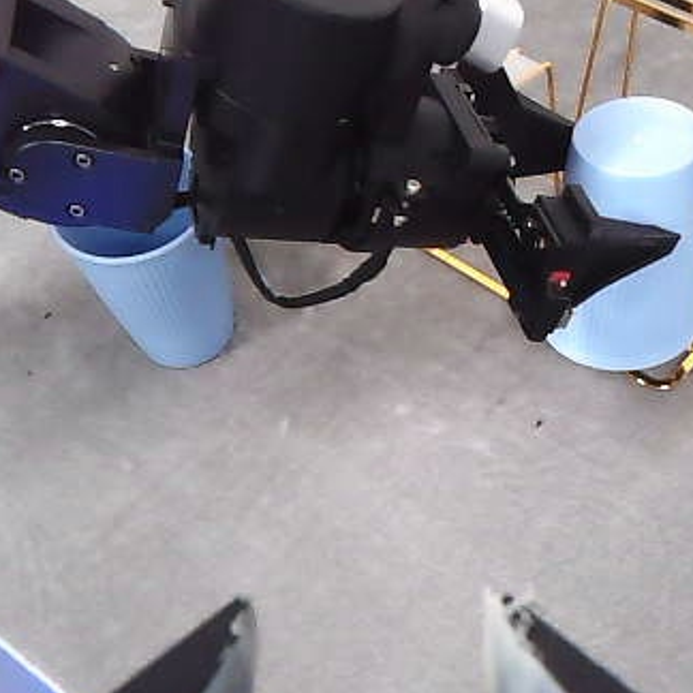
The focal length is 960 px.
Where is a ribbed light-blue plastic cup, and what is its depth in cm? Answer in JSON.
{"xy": [638, 148], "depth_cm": 40.3}
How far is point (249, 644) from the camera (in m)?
0.12
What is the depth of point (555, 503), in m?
0.49
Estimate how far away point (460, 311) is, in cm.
55.5
